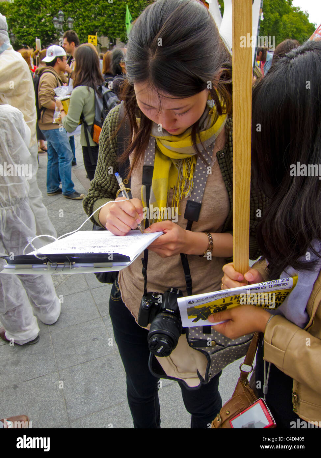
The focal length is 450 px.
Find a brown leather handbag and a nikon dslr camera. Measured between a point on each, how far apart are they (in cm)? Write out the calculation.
Brown leather handbag: at (240, 391), depth ≈ 97.5 cm
Nikon dslr camera: at (161, 320), depth ≈ 96.7 cm
Offset across the image ≈ 22.9 cm
Depth offset = 97.5 − 96.7 = 0.8 cm
Distance = √(offset across the image² + depth offset²) = √(22.9² + 0.8²) = 22.9 cm
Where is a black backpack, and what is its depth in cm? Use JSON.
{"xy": [100, 114], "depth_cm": 273.2}
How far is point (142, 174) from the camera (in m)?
1.055
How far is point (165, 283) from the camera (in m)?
1.095
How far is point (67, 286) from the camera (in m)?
2.405
